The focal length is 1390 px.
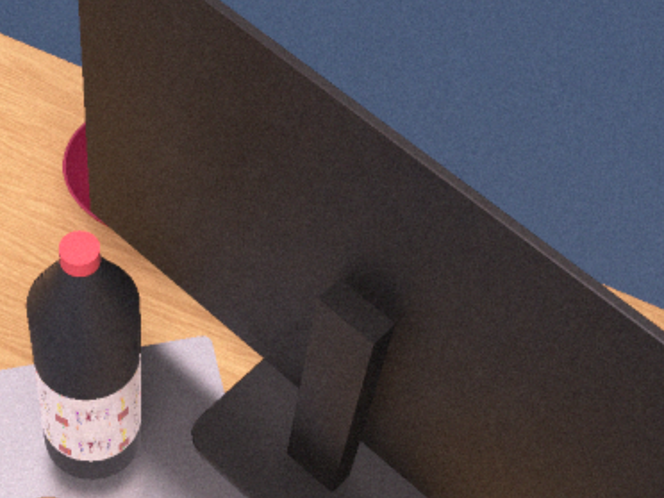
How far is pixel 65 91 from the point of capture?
1.473m

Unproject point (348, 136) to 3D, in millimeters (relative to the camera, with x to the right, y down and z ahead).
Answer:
(11, -74, 922)

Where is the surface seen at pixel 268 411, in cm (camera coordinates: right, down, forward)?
(-5.9, 15.0, 127.7)

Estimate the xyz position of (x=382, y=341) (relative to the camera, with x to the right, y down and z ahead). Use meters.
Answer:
(0.037, 0.069, 1.033)

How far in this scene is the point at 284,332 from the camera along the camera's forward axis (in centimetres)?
116.9

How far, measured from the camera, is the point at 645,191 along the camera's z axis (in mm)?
2287

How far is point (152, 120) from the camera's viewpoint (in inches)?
43.25

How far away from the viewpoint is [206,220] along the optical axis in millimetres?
1141

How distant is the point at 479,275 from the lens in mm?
918

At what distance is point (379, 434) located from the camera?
3.817 ft

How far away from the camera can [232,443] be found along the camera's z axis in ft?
4.116

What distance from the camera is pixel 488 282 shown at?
91.6 centimetres
